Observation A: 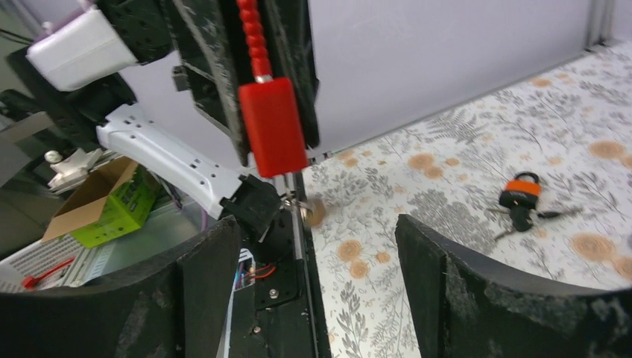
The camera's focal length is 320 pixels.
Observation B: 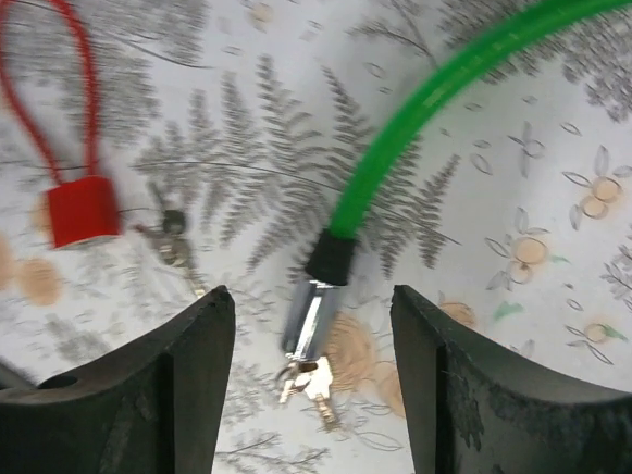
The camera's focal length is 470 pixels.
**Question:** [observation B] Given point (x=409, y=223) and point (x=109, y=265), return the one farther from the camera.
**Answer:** Point (x=109, y=265).

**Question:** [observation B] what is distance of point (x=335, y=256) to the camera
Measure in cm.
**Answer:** 19.8 centimeters.

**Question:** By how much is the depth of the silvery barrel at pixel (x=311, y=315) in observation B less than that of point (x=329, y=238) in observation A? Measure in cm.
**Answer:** 33.1 centimeters.

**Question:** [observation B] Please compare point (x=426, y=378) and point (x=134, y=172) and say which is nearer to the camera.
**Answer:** Point (x=426, y=378).

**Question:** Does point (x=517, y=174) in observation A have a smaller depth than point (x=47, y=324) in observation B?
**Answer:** No.

